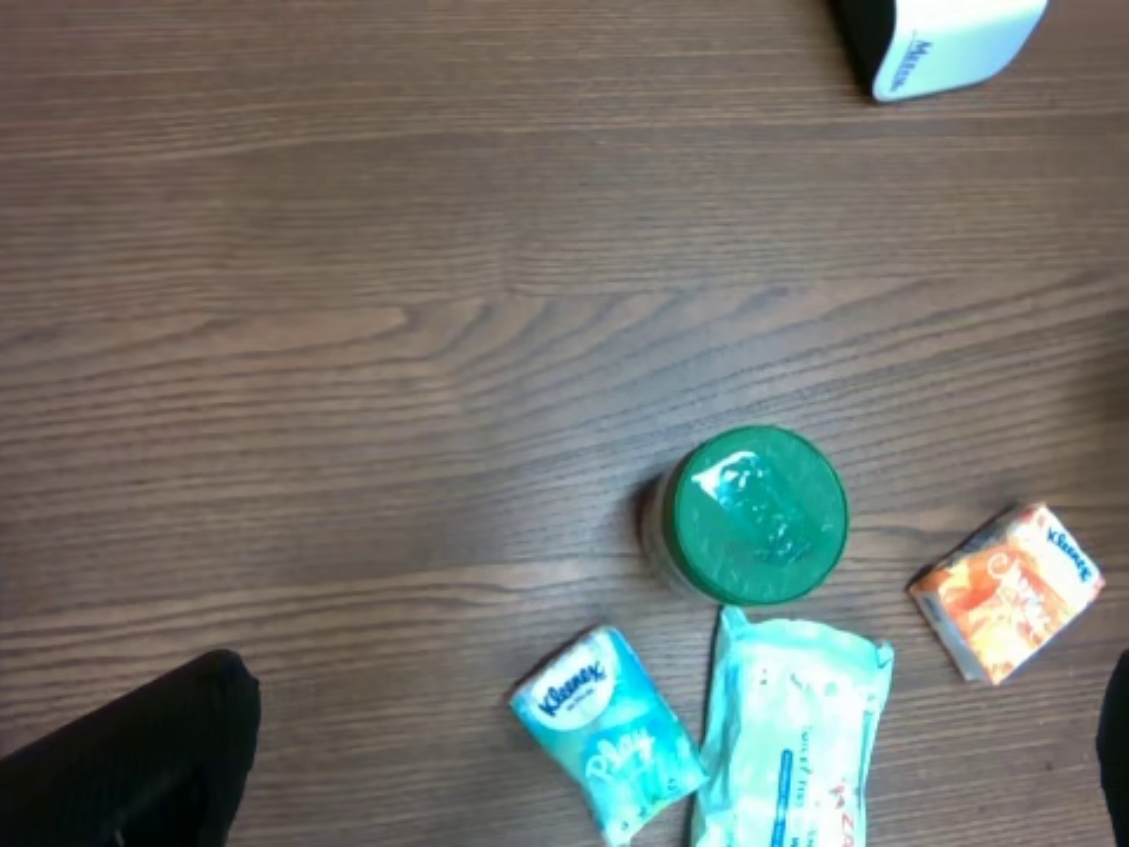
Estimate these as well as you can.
Q: distance between the jar @ (744, 514) and the snack pouch @ (803, 674)? (Unit: centimetres) Reply in plain English. That's roughly 9.7 cm.
How long is the orange pack in actual size? (Unit: centimetres) Reply in plain English. Looks like 7.8 cm.
What's the depth of the jar in this frame? (Unit: centimetres) Reply in plain English. Roughly 27.0 cm.
Quick one: depth of the orange pack? (Unit: centimetres) Reply in plain English. 34.6 cm.
